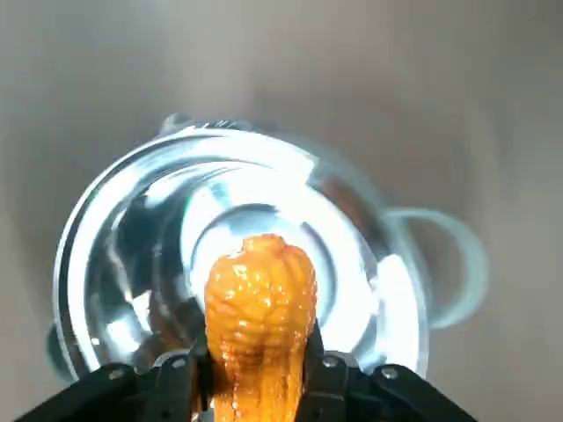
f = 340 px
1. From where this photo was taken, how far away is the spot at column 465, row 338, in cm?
30.7
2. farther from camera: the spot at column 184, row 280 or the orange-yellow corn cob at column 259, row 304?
spot at column 184, row 280
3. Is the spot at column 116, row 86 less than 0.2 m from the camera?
no
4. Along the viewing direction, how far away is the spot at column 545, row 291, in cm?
28.6
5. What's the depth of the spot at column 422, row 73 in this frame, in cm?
28.4
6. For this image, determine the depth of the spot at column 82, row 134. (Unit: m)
0.367
